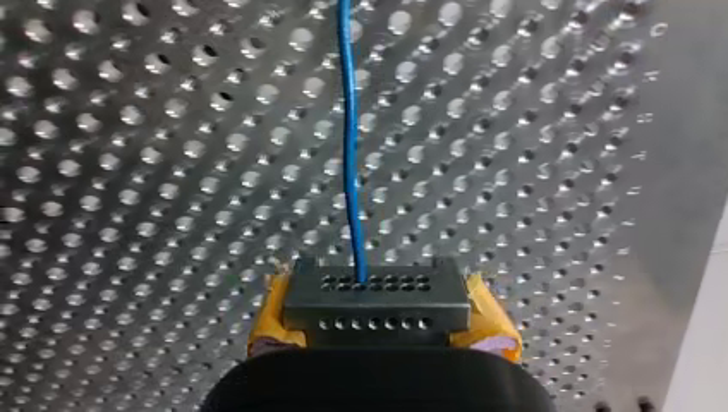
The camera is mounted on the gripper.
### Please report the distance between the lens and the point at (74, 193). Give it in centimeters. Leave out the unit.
24.9

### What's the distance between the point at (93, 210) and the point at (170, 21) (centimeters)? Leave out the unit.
10.7

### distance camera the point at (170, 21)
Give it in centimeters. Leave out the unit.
20.2

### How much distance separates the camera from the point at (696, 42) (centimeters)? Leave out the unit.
21.3

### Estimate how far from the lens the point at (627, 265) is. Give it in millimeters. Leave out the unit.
287

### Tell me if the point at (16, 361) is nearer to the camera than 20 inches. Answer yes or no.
yes

